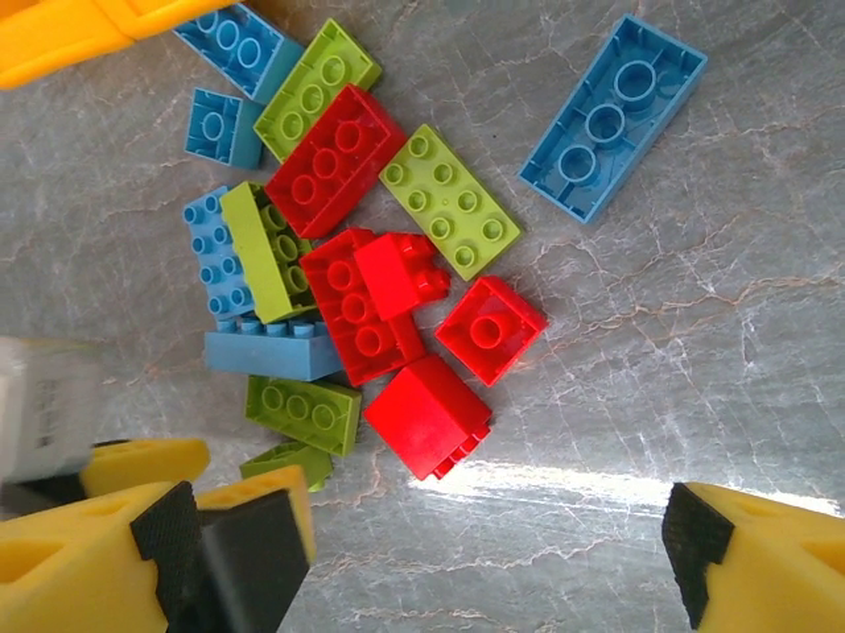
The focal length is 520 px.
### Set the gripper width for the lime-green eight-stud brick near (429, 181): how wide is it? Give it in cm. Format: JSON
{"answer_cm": 3.1}

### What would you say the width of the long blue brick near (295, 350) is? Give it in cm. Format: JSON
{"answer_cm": 2.5}

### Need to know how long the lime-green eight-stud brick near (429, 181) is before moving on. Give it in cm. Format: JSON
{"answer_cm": 6.2}

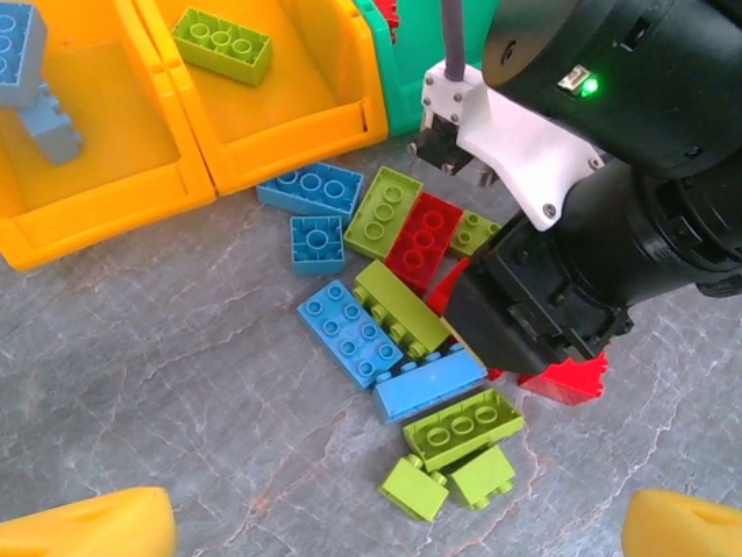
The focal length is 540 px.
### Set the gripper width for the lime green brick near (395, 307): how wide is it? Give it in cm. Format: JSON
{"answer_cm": 2.8}

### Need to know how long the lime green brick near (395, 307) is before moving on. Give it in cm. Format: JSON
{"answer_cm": 6.2}

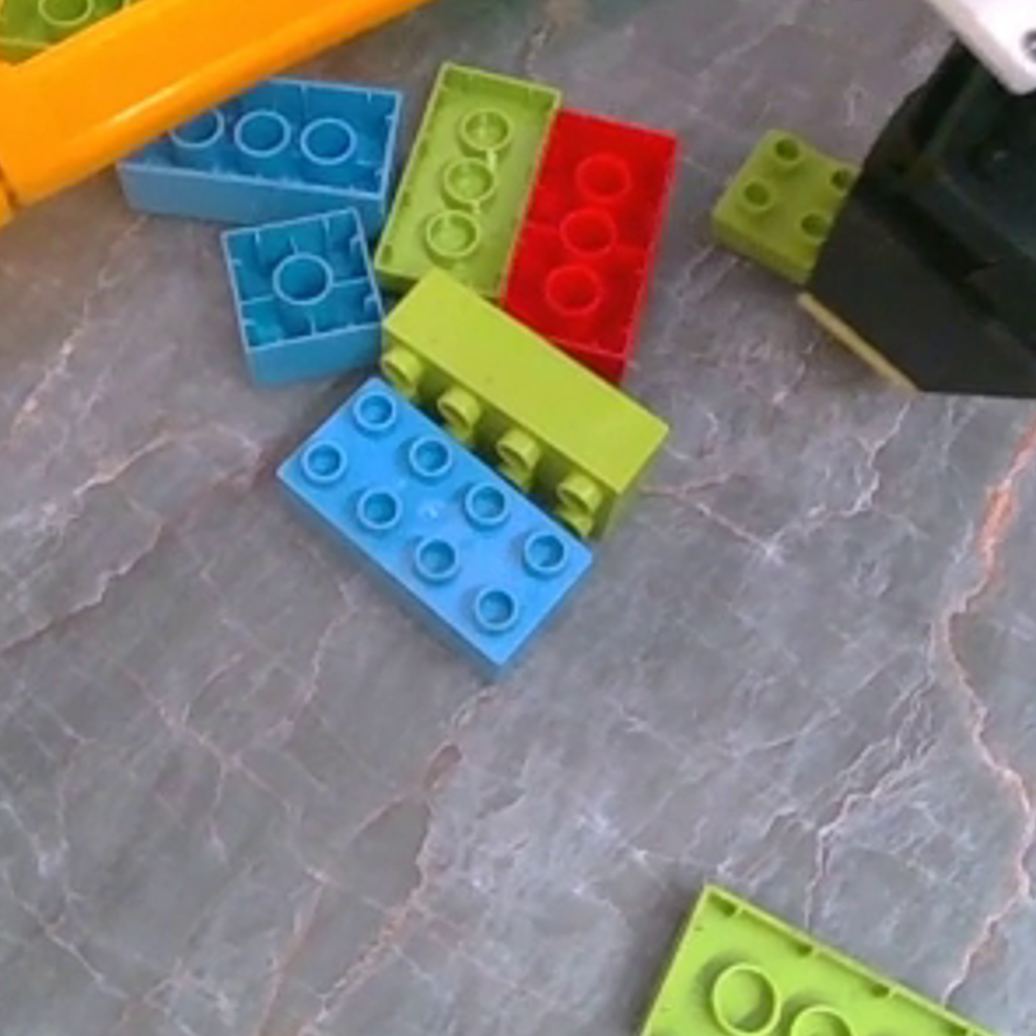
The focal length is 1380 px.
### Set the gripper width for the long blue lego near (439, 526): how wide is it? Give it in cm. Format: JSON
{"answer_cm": 3.2}

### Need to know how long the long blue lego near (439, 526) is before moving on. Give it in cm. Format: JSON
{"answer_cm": 6.3}

